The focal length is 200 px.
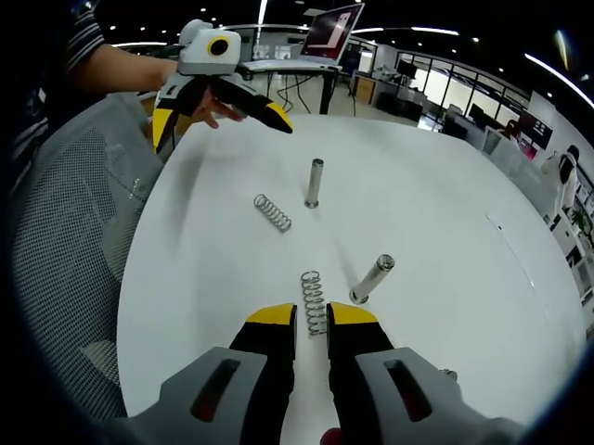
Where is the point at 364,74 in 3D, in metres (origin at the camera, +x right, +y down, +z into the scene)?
(1.561, -3.814, 3.940)

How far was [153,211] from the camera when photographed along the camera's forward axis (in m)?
0.196

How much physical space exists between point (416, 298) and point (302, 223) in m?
0.138

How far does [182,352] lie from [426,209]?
1.075ft

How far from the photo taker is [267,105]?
0.684ft

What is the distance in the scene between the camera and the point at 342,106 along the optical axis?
3.531 m

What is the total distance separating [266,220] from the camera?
0.675ft

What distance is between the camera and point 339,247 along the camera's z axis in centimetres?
18.8

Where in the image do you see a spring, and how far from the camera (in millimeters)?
[311,292], 153 millimeters

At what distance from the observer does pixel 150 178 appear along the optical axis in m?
0.245

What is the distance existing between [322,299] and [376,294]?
49 millimetres

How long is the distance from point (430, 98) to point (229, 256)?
6084 mm

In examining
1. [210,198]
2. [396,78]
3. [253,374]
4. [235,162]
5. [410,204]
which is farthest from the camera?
[396,78]

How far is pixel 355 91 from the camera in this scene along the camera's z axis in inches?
160.22

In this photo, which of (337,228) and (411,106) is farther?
(411,106)

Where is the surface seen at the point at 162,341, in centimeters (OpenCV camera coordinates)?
(-11.2, 9.6, 10.2)

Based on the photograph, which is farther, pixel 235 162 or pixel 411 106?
pixel 411 106

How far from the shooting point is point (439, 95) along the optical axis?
354.5 centimetres
